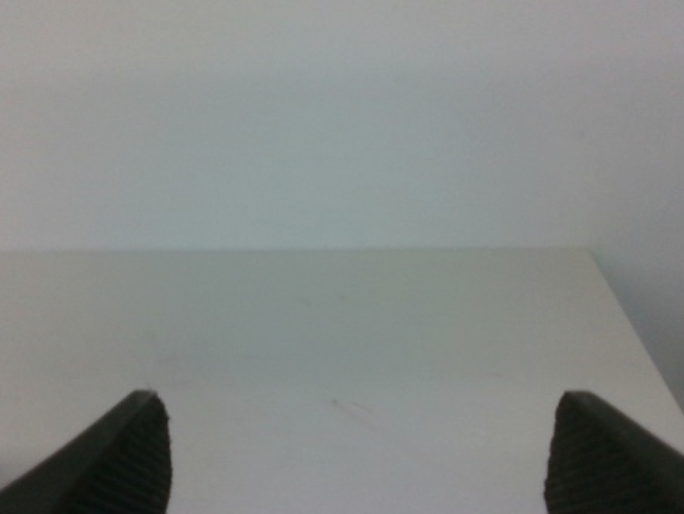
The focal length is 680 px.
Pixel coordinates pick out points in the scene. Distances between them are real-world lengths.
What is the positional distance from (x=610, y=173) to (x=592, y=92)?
79 millimetres

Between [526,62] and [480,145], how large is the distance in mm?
80

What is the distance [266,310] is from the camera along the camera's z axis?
57.9 cm

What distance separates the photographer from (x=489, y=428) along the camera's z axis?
452 mm

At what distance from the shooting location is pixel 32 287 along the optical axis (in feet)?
2.022

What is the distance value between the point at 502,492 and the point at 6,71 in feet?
1.706

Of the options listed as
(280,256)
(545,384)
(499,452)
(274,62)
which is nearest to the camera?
(499,452)

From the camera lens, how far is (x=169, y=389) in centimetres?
49.1

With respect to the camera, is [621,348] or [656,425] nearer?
[656,425]

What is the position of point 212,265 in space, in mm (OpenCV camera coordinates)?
(-124, 8, 648)

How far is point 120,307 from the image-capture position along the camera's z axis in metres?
0.587

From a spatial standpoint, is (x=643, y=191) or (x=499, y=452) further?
(x=643, y=191)

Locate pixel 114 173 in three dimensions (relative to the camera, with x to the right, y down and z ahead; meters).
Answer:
(-0.213, -0.078, 0.634)

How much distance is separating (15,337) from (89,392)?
0.106 m

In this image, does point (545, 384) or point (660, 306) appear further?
point (660, 306)

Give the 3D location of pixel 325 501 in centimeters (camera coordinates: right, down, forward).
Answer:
(-1.0, 14.3, 40.1)

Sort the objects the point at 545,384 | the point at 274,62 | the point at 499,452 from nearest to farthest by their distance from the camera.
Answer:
the point at 499,452 → the point at 545,384 → the point at 274,62

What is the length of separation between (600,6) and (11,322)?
21.76 inches

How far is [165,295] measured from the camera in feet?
1.979

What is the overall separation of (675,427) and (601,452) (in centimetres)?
40.3

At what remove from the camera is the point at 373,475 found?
417 millimetres

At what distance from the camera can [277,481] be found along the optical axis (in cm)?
41.4

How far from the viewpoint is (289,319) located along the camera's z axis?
1.854 ft
